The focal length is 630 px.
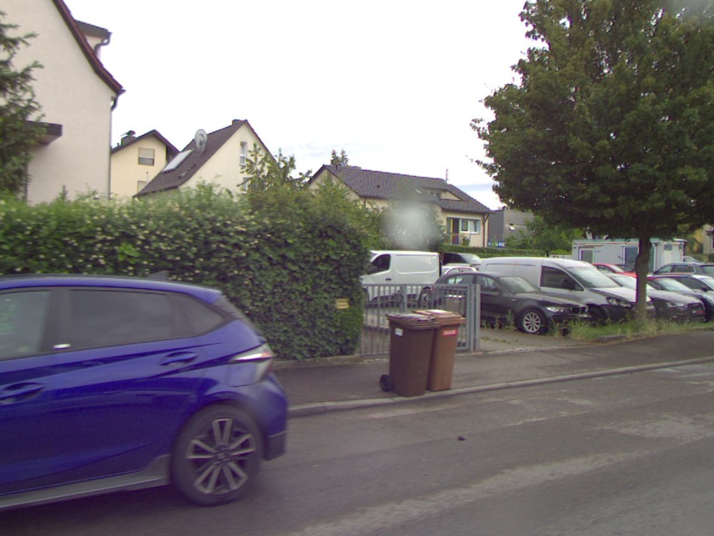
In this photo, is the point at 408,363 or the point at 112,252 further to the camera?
the point at 408,363

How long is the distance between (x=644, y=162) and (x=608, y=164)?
59 centimetres

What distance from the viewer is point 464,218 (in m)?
54.6

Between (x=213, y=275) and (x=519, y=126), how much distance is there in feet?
30.7

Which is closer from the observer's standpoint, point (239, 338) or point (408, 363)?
point (239, 338)

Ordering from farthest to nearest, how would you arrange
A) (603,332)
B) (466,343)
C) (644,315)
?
(644,315) → (603,332) → (466,343)

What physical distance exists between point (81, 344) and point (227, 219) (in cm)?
445

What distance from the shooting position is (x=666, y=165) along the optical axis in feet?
41.9

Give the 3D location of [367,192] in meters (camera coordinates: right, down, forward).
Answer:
(0.67, -5.64, 48.95)

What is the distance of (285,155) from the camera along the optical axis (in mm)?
31722

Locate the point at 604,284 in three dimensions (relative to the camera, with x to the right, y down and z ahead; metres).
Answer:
(6.10, 0.38, 16.70)

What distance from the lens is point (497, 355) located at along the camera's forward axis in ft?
33.3

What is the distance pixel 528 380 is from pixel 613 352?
325 cm

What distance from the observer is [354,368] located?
862 cm

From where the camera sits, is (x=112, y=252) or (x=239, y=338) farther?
(x=112, y=252)

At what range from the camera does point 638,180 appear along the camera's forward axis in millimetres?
13044

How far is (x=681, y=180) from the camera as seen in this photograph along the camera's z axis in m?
13.7

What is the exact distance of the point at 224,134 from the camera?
37.4 metres

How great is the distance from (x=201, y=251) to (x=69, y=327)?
4.11 m

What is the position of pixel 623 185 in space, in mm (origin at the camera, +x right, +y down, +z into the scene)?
(5368, -1627, 13633)

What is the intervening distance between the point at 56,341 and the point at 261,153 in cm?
3080

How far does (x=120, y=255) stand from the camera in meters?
7.12

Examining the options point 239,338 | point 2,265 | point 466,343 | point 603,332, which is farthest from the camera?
point 603,332
